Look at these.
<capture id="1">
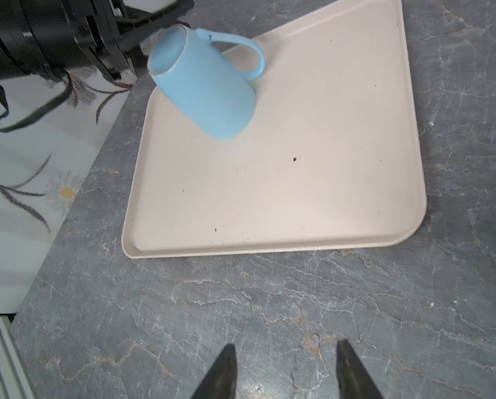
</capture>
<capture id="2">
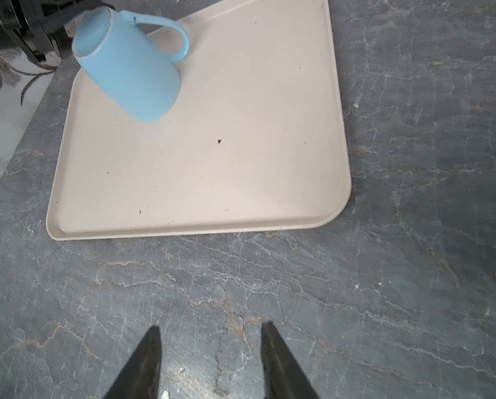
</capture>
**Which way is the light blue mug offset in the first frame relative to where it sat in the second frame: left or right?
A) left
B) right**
B

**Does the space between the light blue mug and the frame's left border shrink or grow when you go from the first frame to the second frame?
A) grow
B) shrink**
B

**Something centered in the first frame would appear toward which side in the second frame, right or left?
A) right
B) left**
B

